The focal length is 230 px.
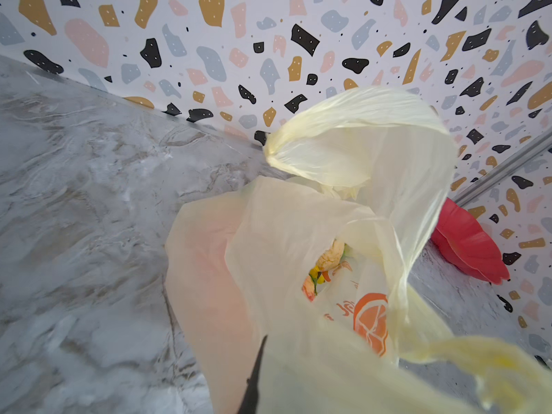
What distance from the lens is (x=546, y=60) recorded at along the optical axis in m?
0.461

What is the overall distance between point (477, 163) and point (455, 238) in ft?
0.682

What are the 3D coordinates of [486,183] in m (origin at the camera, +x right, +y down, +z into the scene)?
(0.632, -0.066, 0.685)

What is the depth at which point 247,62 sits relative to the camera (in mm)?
419

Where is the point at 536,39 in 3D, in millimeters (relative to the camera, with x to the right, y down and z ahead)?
(485, -292, 433)

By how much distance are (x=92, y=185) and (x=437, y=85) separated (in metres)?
0.635

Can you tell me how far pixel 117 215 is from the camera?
296 mm

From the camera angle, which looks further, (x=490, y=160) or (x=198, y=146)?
(x=490, y=160)

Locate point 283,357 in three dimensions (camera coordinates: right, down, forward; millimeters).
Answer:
(3, 48, 77)

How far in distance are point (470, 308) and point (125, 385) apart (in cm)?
63.9

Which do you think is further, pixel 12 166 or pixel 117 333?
pixel 12 166

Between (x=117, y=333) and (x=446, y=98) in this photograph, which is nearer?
(x=117, y=333)

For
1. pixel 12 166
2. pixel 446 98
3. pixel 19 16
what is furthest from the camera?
pixel 446 98

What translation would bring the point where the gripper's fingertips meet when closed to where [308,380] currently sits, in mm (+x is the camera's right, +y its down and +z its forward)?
(13, 21, 11)

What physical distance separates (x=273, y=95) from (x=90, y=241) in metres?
0.375

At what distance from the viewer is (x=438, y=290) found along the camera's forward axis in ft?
1.596

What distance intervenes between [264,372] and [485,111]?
2.365 ft

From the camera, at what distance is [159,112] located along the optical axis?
0.446m

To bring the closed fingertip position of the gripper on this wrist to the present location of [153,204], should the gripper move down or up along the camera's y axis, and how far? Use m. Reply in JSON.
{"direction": "up", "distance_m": 0.057}

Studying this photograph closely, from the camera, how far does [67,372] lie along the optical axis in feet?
0.659

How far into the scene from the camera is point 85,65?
1.303ft

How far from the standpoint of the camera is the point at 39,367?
0.644 feet

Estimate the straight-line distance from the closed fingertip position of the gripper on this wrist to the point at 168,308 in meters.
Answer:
0.214

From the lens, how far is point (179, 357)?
9.39 inches

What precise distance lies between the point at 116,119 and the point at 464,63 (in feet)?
2.111

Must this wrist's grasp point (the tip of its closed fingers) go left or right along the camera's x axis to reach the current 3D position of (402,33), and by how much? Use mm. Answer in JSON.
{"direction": "right", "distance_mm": 219}

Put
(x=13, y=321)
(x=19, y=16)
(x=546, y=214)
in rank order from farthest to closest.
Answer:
(x=546, y=214) > (x=19, y=16) > (x=13, y=321)
